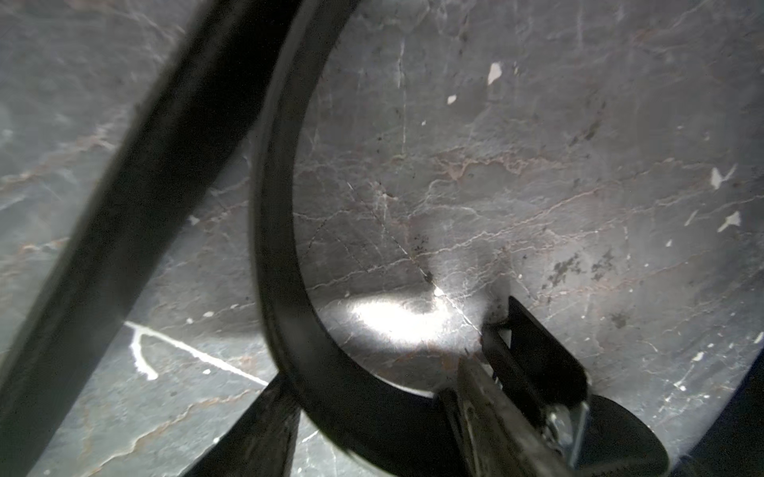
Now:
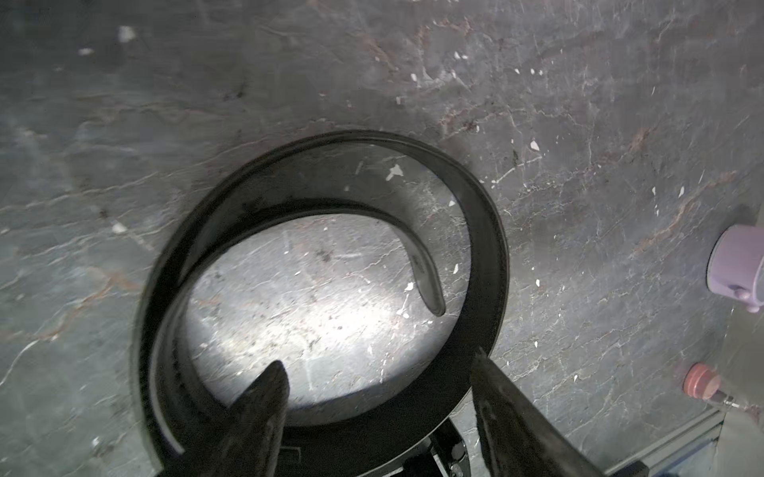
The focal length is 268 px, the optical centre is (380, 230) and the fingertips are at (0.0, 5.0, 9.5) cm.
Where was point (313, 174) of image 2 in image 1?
[640, 227]
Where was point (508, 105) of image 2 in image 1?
out of view
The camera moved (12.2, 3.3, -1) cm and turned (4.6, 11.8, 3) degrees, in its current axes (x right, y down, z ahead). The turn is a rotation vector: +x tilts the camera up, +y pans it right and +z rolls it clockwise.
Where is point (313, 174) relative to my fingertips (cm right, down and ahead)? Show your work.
Match in image 1: (640, 227)
Lens distortion: small
Without the rotation = (640, 227) rotated by (-4.6, -11.8, -3) degrees = (550, 237)
Parallax in x = 550 - 313 = 237 px
Pixels from centre = 550 - 380 = 170 px
Depth = (focal length * move right - pixels from centre * move ahead) / parallax = (268 * 12.2 - 170 * (-1)) / 237 = (3269.6 - (-170)) / 237 = 3439.6 / 237 = 14.5 cm
Right of the camera = (x - centre x) * depth / focal length = (313 - 380) * 14.5 / 268 = -3.6 cm
Down from the camera = (y - centre y) * depth / focal length = (174 - 230) * 14.5 / 268 = -3.0 cm
Offset = (right, down, depth) - fingertips = (-3.6, -3.0, 14.5) - (0.0, 5.0, 9.5) = (-3.6, -8.0, 5.0) cm
Between the fingers? no
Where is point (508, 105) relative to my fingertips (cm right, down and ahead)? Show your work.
Match in image 1: out of view, so can't triangulate
Estimated depth ≈ 17.9 cm
Right of the camera ≈ 8.5 cm
Down from the camera ≈ -7.8 cm
Offset = (right, down, depth) - fingertips = (8.5, -7.8, 17.9) - (0.0, 5.0, 9.5) = (8.5, -12.8, 8.4) cm
Between the fingers? no
